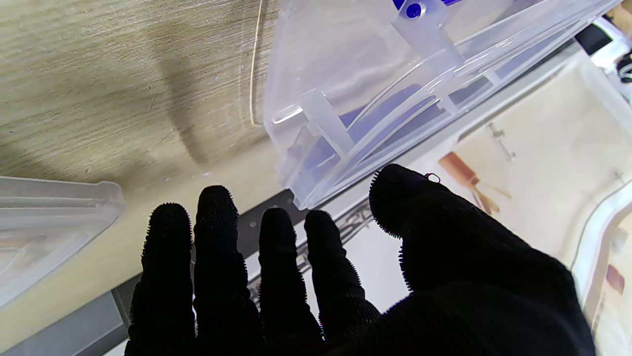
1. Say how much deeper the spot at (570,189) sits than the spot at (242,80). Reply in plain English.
50.9 centimetres farther.
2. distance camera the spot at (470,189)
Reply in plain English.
Maybe 59.2 centimetres.
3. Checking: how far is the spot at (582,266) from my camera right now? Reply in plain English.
Its depth is about 56.4 centimetres.
